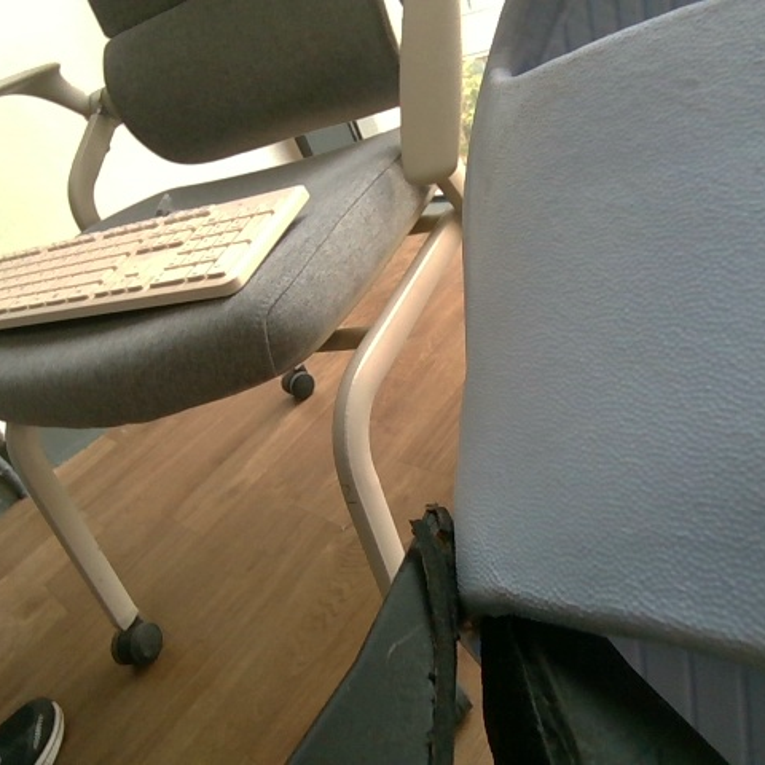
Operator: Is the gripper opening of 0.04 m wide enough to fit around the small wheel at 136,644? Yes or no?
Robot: No.
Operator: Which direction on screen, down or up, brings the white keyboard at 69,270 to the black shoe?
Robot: Down.
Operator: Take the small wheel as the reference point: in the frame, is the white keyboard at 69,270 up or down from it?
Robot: Up.
